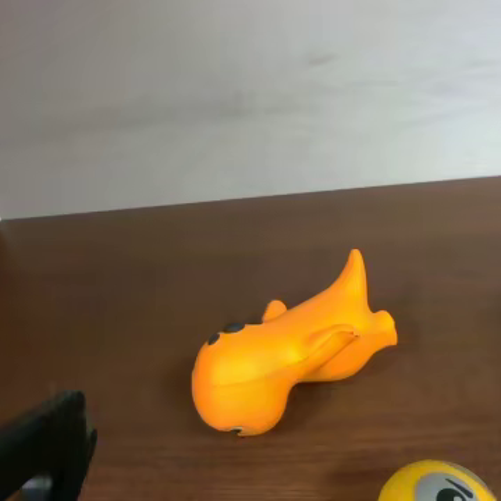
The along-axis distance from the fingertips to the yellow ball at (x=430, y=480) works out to 6.0 centimeters.
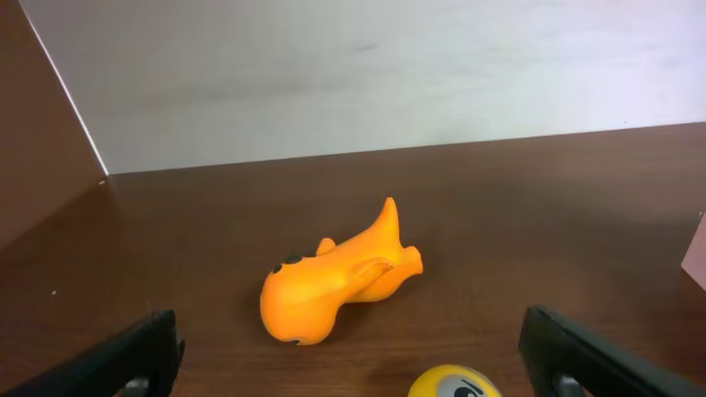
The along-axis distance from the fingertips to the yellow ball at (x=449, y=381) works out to 6.0 centimeters.
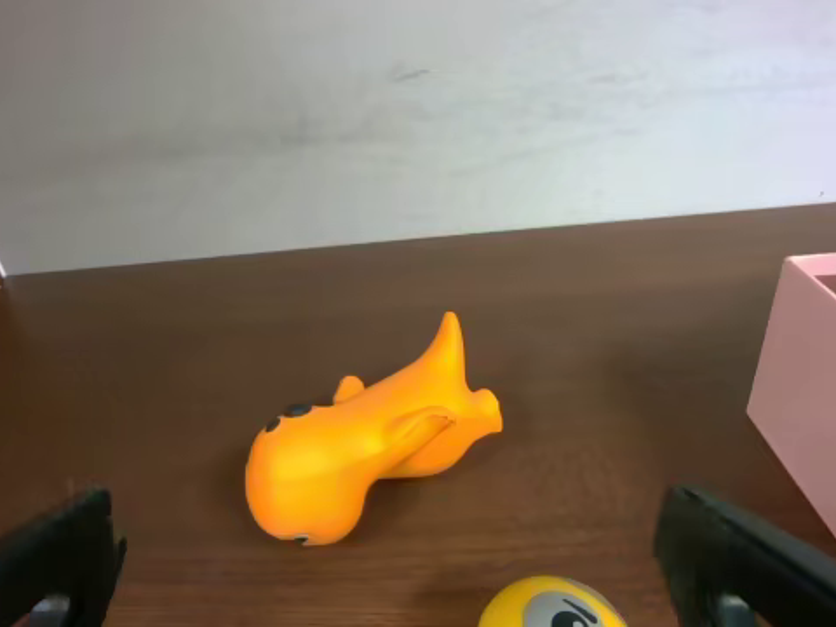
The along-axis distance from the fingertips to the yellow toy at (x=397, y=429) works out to 15.8 centimeters.
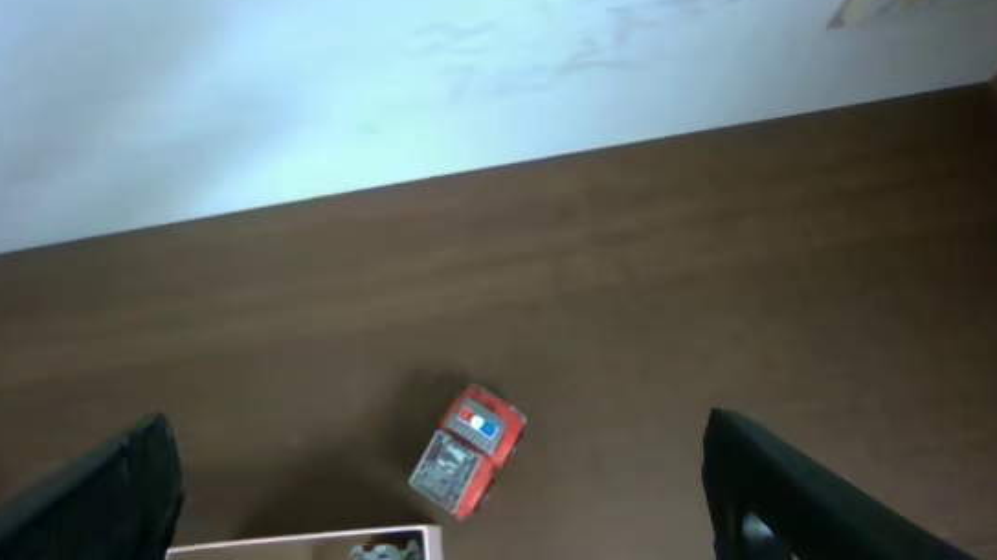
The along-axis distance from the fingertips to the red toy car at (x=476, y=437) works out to 26.6 centimeters.
